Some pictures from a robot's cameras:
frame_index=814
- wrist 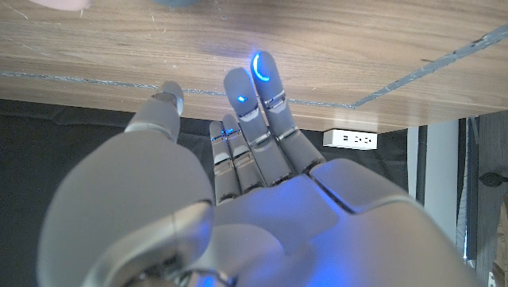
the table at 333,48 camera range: 181 mm
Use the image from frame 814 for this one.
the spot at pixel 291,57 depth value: 205 mm
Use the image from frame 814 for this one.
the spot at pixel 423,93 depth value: 257 mm
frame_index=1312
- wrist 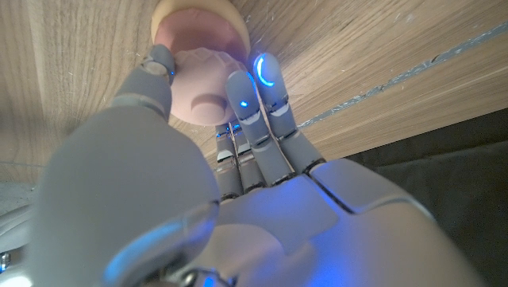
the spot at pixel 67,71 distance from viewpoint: 207 mm
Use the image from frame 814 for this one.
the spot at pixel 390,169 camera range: 559 mm
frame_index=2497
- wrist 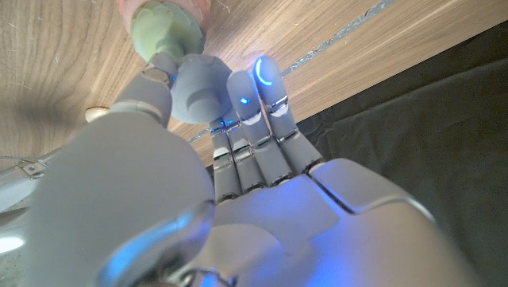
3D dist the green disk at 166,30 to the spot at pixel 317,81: 343 mm
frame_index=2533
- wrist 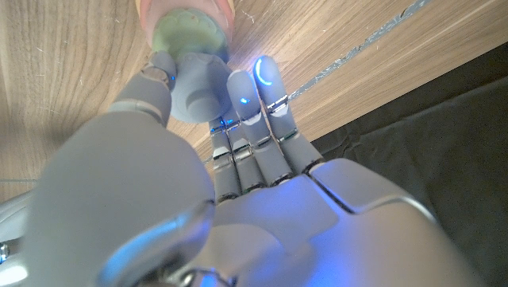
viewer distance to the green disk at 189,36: 133 mm
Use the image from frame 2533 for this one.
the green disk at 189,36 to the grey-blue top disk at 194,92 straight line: 43 mm
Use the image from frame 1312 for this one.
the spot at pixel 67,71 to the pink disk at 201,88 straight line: 202 mm
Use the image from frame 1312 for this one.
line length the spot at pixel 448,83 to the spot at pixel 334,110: 157 mm
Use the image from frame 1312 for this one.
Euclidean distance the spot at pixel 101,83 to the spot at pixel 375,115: 435 mm
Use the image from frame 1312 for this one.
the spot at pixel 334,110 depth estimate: 307 mm
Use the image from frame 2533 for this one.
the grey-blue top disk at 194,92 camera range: 123 mm
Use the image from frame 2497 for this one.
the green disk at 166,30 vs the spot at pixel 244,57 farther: The spot at pixel 244,57
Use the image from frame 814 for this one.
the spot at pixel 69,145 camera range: 589 mm
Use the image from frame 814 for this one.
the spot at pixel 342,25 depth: 152 mm
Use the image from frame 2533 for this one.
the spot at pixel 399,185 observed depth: 422 mm
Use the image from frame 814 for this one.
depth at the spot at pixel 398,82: 234 mm
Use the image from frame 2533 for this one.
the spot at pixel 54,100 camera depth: 253 mm
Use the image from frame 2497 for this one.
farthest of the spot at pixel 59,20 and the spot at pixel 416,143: The spot at pixel 416,143
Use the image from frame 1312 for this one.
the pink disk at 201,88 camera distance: 125 mm
